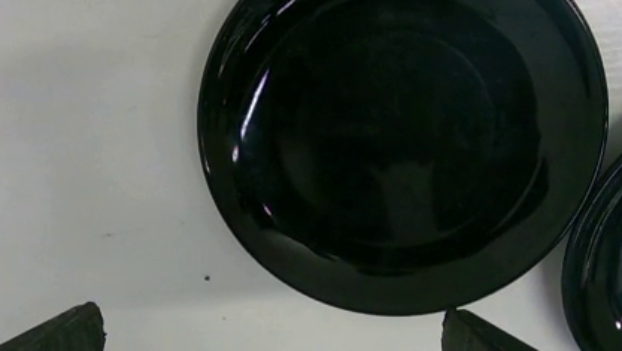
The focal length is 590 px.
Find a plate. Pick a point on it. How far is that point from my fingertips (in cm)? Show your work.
Where the fingertips would meet: pixel (271, 320), depth ~ 14.9 cm
Plate: pixel (403, 93), depth ~ 22.5 cm
Forward = object depth - fingertip depth = 22.5 - 14.9 = 7.6 cm
Right of the fingertips ~ 4.7 cm
Down from the fingertips ~ -7.8 cm
Distance = sqrt(forward**2 + right**2 + down**2) = sqrt(7.6**2 + 4.7**2 + (-7.8)**2) = 11.9 cm
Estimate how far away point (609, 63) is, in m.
0.21
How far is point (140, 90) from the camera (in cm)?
24.3
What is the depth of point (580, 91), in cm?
20.5
